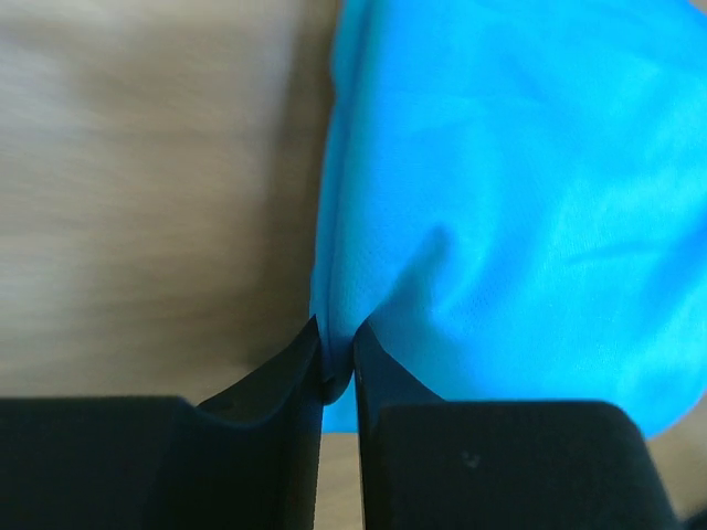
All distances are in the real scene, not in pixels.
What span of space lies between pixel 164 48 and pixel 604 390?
0.888 feet

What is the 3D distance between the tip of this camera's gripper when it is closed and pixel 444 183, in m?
0.063

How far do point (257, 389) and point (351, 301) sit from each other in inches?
2.40

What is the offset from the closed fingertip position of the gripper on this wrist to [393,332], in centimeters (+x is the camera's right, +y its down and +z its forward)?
(2.1, 0.5, 1.5)

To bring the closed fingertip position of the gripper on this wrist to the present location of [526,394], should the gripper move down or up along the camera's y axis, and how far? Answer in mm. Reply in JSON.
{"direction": "down", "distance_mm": 45}

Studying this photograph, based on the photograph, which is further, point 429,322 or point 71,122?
point 429,322

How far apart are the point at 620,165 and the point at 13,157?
0.726 feet

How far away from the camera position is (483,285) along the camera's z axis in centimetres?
18.0

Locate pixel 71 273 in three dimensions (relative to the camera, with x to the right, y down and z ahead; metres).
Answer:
(-0.081, 0.001, 0.122)

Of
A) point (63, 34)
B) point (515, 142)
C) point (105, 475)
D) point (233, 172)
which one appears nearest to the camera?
point (105, 475)

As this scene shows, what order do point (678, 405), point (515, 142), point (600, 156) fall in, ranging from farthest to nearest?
point (678, 405), point (600, 156), point (515, 142)

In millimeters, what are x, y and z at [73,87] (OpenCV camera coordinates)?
(-72, -46, 108)

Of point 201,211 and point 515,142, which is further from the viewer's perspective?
point 515,142

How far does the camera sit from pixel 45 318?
124mm

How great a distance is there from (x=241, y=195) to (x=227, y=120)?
2.2 centimetres

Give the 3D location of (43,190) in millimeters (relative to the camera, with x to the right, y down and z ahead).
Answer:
(-83, -21, 113)

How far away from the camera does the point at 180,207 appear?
5.02 inches

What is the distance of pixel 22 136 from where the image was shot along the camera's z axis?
0.108m

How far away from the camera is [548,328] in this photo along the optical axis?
0.692 ft

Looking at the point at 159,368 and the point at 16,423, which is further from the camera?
the point at 159,368

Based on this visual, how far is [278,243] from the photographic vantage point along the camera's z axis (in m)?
0.143

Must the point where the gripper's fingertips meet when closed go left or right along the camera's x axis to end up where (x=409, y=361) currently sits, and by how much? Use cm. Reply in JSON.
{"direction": "right", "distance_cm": 2.7}

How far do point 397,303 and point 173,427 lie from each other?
0.417 feet

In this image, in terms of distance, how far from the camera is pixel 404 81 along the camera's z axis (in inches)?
5.30

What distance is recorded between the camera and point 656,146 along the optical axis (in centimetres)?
19.4

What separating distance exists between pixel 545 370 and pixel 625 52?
0.147 meters

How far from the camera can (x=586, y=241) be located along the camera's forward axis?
0.201m
